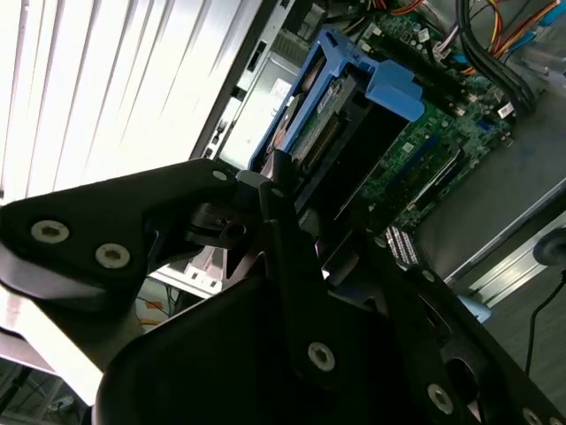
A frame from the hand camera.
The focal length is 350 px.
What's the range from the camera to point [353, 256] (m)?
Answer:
It's 0.121 meters away.
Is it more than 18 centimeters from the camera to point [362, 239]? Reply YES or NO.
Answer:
NO
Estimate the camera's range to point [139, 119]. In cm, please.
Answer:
Roughly 50.6 centimeters.
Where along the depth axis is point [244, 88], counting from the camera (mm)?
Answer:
It's about 312 millimeters away.
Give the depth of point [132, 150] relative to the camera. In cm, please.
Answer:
Somewhere near 53.5 centimeters.
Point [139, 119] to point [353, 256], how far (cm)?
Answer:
Best guess: 47.3 centimeters.
